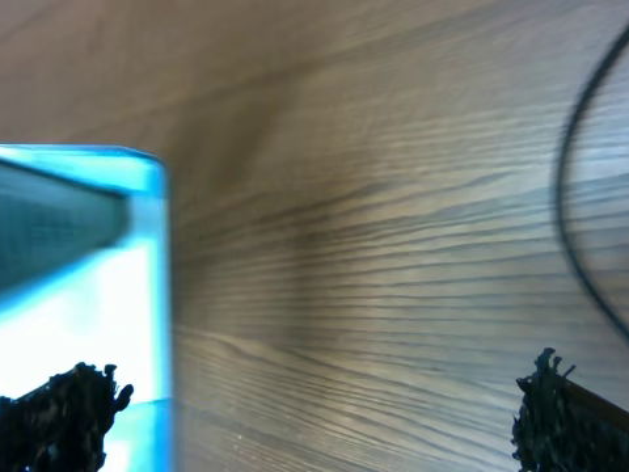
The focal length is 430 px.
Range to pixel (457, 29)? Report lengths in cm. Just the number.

24.9

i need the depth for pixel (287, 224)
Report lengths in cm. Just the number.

32.5

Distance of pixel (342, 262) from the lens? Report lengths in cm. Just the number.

29.8

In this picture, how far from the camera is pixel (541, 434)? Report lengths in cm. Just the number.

8.8

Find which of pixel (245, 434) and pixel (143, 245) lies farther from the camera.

pixel (245, 434)

